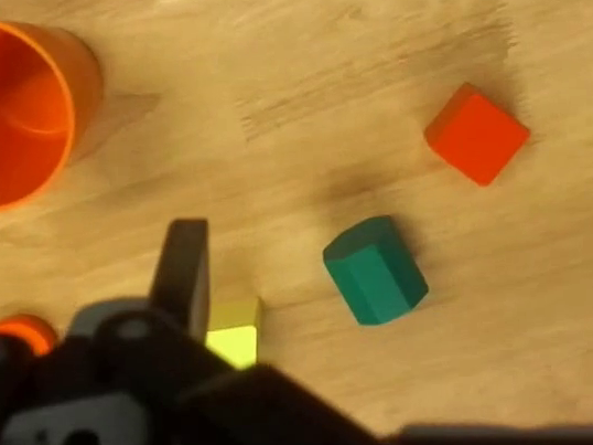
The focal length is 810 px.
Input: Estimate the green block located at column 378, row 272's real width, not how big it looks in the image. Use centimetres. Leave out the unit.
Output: 3.9
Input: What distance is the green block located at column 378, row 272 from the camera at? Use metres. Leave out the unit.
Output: 0.368
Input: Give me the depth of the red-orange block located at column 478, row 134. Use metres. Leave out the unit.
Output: 0.359
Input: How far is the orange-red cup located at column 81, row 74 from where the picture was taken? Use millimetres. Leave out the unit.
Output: 341
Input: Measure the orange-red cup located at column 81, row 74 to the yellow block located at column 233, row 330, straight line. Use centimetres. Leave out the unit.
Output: 13.9
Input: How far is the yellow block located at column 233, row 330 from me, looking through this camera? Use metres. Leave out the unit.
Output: 0.382
